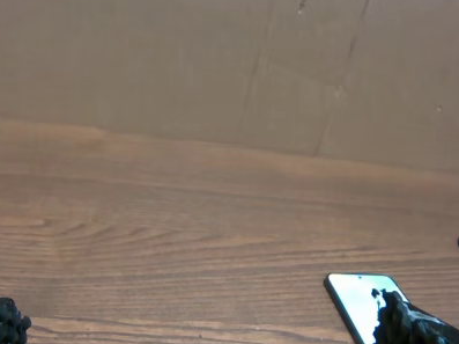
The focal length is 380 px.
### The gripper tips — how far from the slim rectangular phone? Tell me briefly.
My estimate: 31.3 centimetres.

